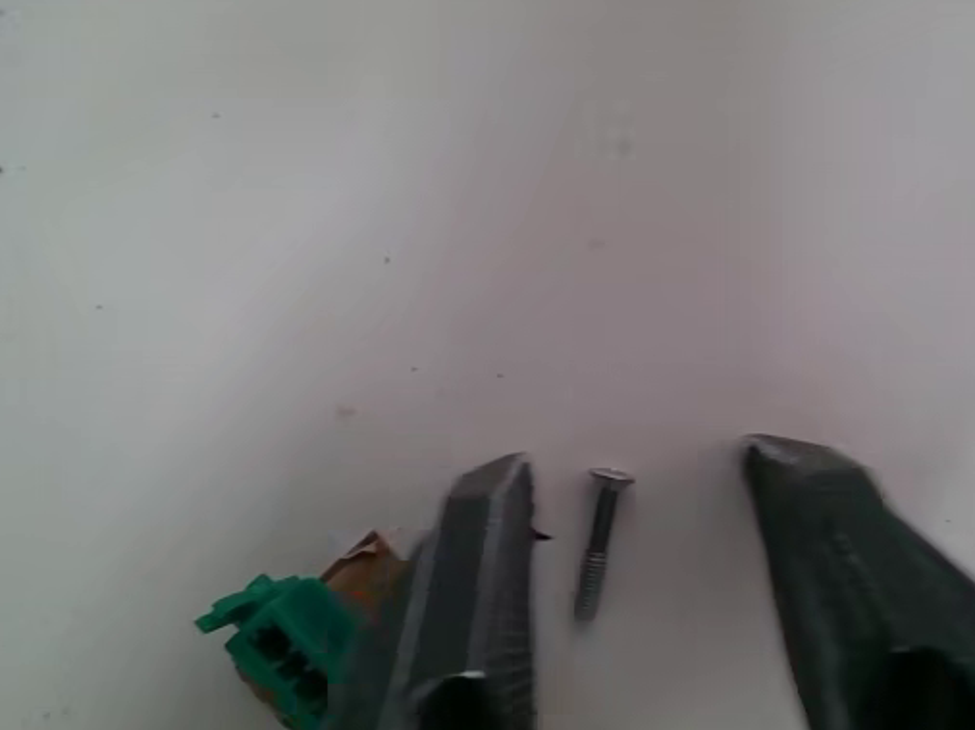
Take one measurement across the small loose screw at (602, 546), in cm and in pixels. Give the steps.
True span ≈ 1.9 cm
Edges: (593, 619), (612, 470)
Span in pixels = sqrt((612 - 593)^2 + (619 - 470)^2) = 150 px
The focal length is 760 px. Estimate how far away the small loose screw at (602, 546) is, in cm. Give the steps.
Distance = focal length * true span / span in pixels = 760 * 1.9 / 150 = 9.6 cm
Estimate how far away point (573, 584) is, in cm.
9.8
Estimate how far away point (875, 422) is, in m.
0.10
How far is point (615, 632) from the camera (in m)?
0.10
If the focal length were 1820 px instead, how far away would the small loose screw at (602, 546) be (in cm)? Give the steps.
Distance = focal length * true span / span in pixels = 1820 * 1.9 / 150 = 23.1 cm
